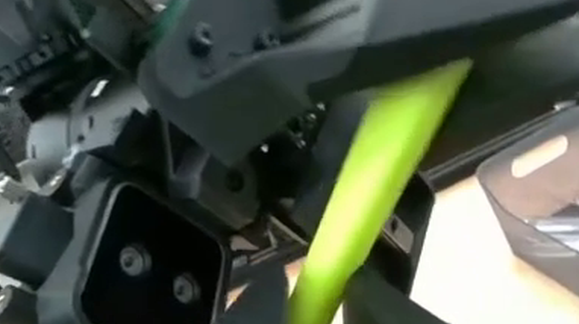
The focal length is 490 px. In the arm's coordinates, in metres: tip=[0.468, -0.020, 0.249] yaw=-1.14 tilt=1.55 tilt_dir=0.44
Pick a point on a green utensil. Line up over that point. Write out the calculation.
Green utensil: at (359, 214)
Going straight down, the gripper lands at: (310, 284)
Gap right in the image ~ 0.017 m
Gap up in the image ~ -0.004 m
Image right, in the arm's axes = (cos(yaw), sin(yaw)) = (cos(-1.14), sin(-1.14)) = (0.418, -0.909)
Image up, in the arm's axes = (-sin(yaw), cos(yaw)) = (0.909, 0.418)
Move = gap right * image right + gap up * image up = 0.017 * (0.418, -0.909) + (-0.004) * (0.909, 0.418) = (0.003, -0.017) m
Target = tip + move = (0.468, -0.020) + (0.003, -0.017) = (0.471, -0.037) m
Length of the move = sqrt(0.003**2 + (-0.017)**2) = 0.017 m
Lined up before the move (within 0.02 m)? 0.017 < 0.02, so yes
